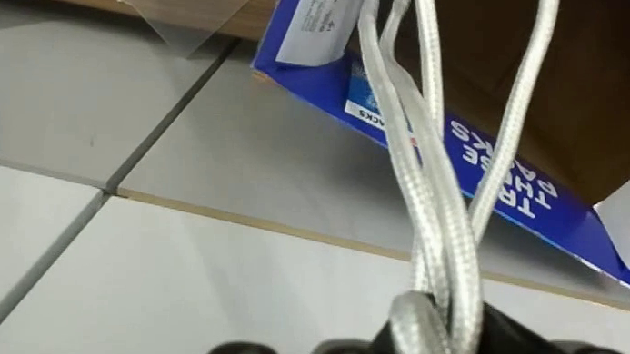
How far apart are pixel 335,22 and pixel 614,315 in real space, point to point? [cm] Roughly 21.7 cm.
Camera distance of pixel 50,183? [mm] Roughly 376 mm.
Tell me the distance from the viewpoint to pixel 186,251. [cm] Roughly 34.2 cm.
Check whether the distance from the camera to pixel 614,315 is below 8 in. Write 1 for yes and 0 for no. 0
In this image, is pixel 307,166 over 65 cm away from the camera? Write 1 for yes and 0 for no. 0
